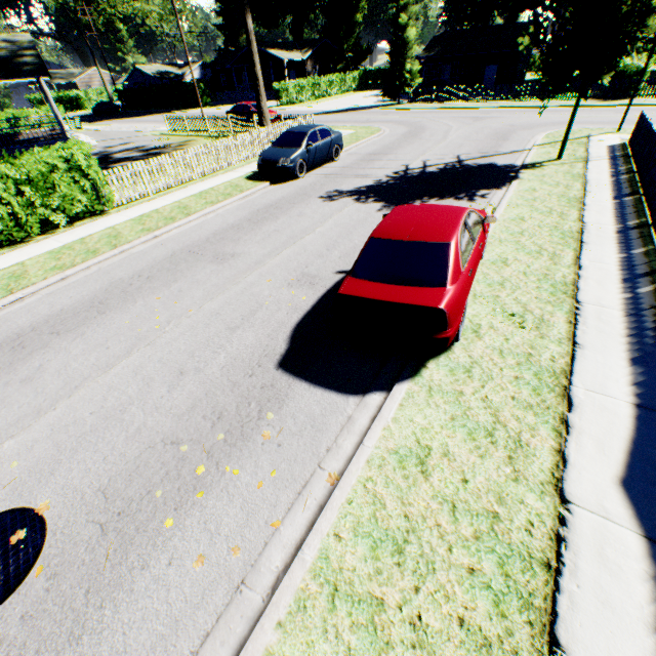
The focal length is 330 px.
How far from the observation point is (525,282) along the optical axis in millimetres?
6578

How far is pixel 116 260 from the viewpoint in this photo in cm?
905

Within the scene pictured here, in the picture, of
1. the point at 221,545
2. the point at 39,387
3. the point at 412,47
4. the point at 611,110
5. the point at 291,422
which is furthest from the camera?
the point at 412,47

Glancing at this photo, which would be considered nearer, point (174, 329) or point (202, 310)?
point (174, 329)

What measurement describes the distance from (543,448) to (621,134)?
1970 cm

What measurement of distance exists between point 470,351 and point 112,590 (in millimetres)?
5268

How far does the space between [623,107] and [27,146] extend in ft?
130

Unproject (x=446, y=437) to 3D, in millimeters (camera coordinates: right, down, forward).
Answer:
(1466, 1352, 4062)

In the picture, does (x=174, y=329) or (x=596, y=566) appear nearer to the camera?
(x=596, y=566)

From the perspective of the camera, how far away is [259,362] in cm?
549

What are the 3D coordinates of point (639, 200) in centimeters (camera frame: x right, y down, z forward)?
(890, -365, 938)

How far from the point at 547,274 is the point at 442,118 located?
22803 mm

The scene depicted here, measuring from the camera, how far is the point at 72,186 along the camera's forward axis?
36.6 ft

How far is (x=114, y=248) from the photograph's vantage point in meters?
9.42

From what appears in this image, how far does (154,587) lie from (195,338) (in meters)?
3.81

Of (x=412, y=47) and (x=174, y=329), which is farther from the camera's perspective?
(x=412, y=47)

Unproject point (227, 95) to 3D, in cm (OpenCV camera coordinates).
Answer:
(-1810, -4163, 5881)

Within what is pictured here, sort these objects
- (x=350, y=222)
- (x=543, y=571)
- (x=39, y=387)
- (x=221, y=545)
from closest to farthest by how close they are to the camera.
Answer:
(x=543, y=571)
(x=221, y=545)
(x=39, y=387)
(x=350, y=222)

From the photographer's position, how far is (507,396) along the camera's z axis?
4.47 metres

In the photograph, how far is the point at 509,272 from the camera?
6.91m

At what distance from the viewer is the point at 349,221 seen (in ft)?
32.7

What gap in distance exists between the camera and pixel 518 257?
7355 millimetres

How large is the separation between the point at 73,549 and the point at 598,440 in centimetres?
601
